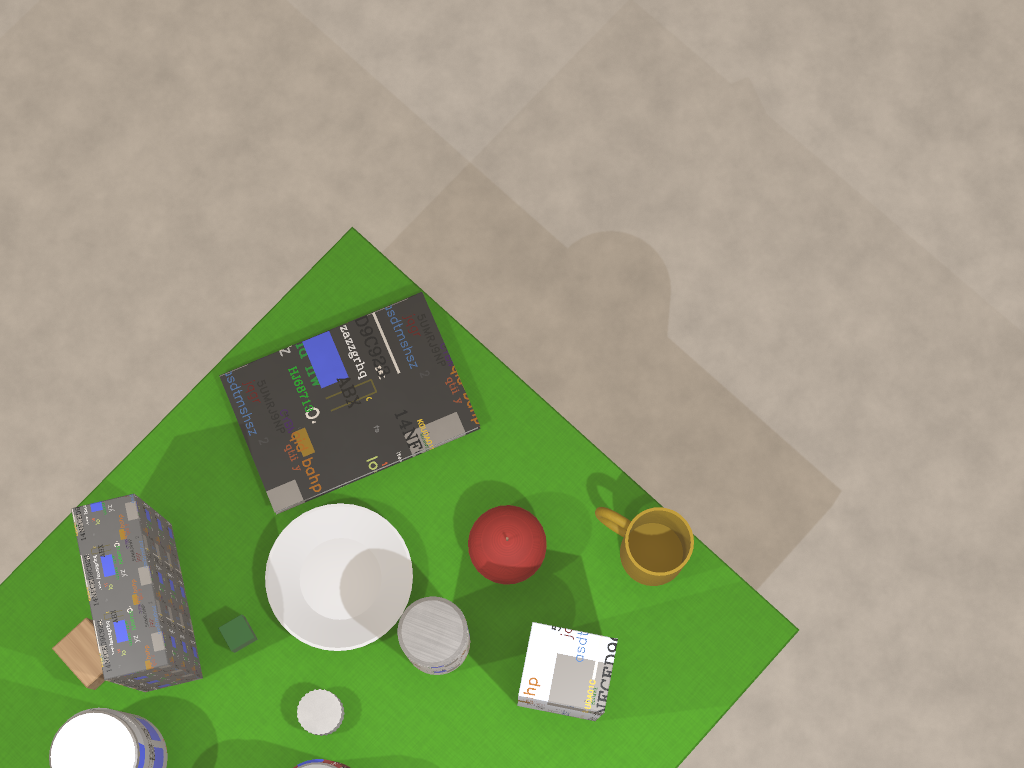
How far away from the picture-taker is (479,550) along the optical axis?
1854 mm

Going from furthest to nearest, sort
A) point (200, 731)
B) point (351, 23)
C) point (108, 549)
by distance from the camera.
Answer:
1. point (351, 23)
2. point (200, 731)
3. point (108, 549)

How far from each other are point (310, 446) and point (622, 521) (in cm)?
33.0

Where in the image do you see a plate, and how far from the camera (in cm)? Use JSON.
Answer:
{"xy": [339, 577], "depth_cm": 190.6}

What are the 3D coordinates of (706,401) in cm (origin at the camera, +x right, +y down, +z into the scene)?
(26.4, 2.4, 257.6)

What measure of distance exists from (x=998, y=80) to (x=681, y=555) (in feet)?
3.62

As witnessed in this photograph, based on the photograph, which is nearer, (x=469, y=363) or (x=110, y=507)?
(x=110, y=507)

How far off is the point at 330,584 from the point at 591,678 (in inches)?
13.03

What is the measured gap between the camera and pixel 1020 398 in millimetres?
2578

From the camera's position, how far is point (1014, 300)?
2607 mm

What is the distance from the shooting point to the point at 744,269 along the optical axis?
2.62 m

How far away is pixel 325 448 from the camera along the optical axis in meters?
1.92

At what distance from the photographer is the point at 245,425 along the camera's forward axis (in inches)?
75.89

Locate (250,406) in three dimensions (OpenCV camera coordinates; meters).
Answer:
(-0.267, 0.023, 1.932)

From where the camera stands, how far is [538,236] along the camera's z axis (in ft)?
8.62

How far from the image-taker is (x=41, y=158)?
8.697ft

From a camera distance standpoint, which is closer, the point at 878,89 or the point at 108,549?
the point at 108,549

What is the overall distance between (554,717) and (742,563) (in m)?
0.71

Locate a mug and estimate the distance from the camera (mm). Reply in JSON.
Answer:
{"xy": [651, 543], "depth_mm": 1913}
